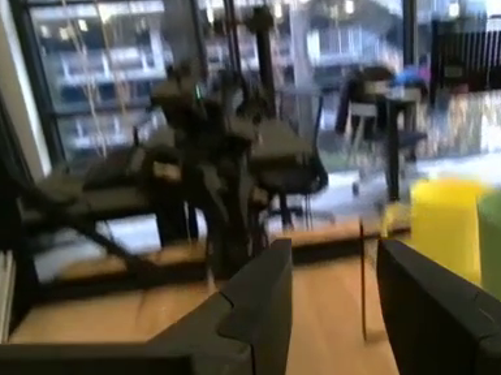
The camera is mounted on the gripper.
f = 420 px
What's the camera depth reading for the yellow mug located at (x=448, y=227)? Answer: 0.416 meters
State the lateral offset of the yellow mug located at (x=448, y=227) with respect to the gripper tips. Answer: right by 0.135 meters
